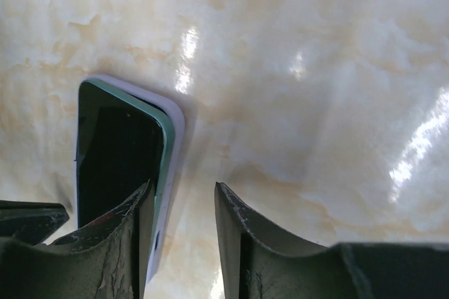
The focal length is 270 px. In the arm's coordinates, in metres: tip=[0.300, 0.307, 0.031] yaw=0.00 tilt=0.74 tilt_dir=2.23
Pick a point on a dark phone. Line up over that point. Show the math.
Dark phone: pixel (119, 146)
Spot straight below the gripper: (198, 178)
Offset right in the image ~ -0.041 m
Offset up in the image ~ 0.019 m
Image right, in the arm's axes = (cos(yaw), sin(yaw)) = (cos(0.00), sin(0.00)) = (1.000, 0.000)
Image up, in the arm's axes = (-sin(yaw), cos(yaw)) = (0.000, 1.000)
Move = offset right * image right + offset up * image up = -0.041 * (1.000, 0.000) + 0.019 * (0.000, 1.000) = (-0.041, 0.019) m
New position = tip + move = (0.300, 0.307) + (-0.041, 0.019) = (0.259, 0.326) m
Length of the move = sqrt((-0.041)**2 + 0.019**2) = 0.045 m
Lined up before moving (within 0.02 m)? 0.045 >= 0.02, so no
